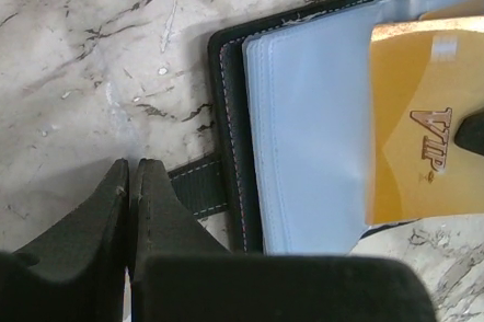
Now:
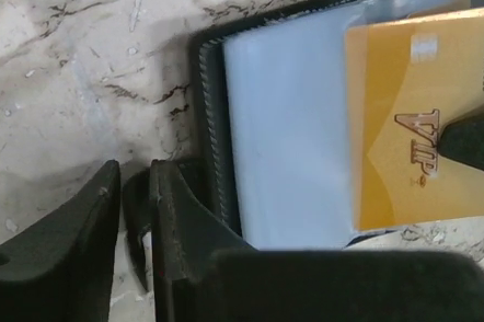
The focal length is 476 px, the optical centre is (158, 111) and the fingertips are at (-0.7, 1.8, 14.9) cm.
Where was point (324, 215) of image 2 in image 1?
[339, 209]
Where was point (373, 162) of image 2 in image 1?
[387, 157]
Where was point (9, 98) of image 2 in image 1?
[45, 119]
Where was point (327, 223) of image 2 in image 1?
[341, 218]
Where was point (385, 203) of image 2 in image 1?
[396, 197]
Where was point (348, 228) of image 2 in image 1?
[361, 222]
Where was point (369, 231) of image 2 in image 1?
[380, 225]
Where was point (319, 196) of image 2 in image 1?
[335, 190]
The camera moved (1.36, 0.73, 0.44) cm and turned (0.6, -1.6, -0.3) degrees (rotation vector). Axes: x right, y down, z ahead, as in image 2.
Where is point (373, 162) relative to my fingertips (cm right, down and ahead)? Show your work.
In image 1: (387, 157)
Lens distortion: small
With the camera's turn undone = (387, 157) rotated by (-0.6, 1.6, 0.3) degrees = (404, 164)
Parallax in x = 404 - 373 = 31 px
Pixels from centre = 404 - 158 = 246 px
Depth = (focal length * move right - pixels from centre * move ahead) / parallax = (476 * 1.36 - 246 * 0.44) / 31 = (647.36 - 108.24) / 31 = 539.12 / 31 = 17.4 cm
Right of the camera = (x - centre x) * depth / focal length = (373 - 158) * 17.4 / 476 = 7.9 cm
Down from the camera = (y - centre y) * depth / focal length = (162 - 111) * 17.4 / 476 = 1.9 cm
Offset = (right, down, depth) - fingertips = (7.9, 1.9, 17.4) - (-0.7, 1.8, 14.9) = (8.6, 0.1, 2.5) cm
If I closed now, would that point be between the fingertips? no
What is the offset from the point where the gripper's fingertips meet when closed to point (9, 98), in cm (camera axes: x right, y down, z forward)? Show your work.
In image 1: (45, 119)
Lens distortion: small
With the camera's turn undone = (45, 119) rotated by (-0.6, 1.6, 0.3) degrees = (59, 123)
Parallax in x = 59 - 9 = 50 px
Pixels from centre = 59 - 158 = -99 px
Depth = (focal length * move right - pixels from centre * move ahead) / parallax = (476 * 1.36 - (-99) * 0.44) / 50 = (647.36 - (-43.56)) / 50 = 690.92 / 50 = 13.8 cm
Right of the camera = (x - centre x) * depth / focal length = (9 - 158) * 13.8 / 476 = -4.3 cm
Down from the camera = (y - centre y) * depth / focal length = (98 - 111) * 13.8 / 476 = -0.4 cm
Offset = (right, down, depth) - fingertips = (-4.3, -0.4, 13.8) - (-0.7, 1.8, 14.9) = (-3.6, -2.2, -1.1) cm
If I closed now, would that point be between the fingertips? no
